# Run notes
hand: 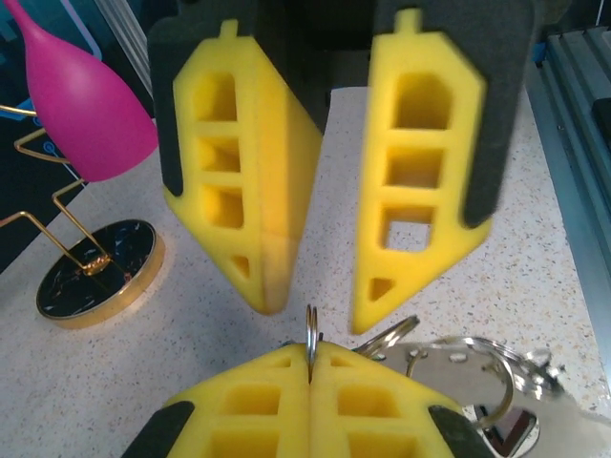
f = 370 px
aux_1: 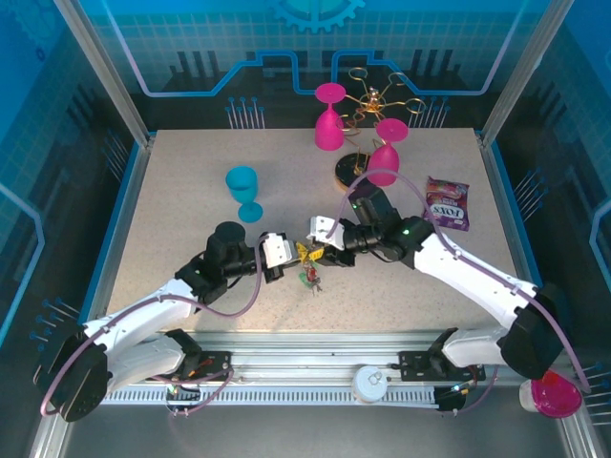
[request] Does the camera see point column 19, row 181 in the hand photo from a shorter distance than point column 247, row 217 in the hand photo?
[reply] no
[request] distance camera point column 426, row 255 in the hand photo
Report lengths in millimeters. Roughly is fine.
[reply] ~73 mm
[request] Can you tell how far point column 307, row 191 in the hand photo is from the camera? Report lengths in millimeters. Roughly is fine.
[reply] ~116 mm
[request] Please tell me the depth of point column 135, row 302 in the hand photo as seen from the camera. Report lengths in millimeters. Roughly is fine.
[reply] ~409 mm
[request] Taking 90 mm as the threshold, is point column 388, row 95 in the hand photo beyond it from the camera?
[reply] no
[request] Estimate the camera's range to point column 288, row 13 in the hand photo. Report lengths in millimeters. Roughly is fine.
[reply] ~91 mm
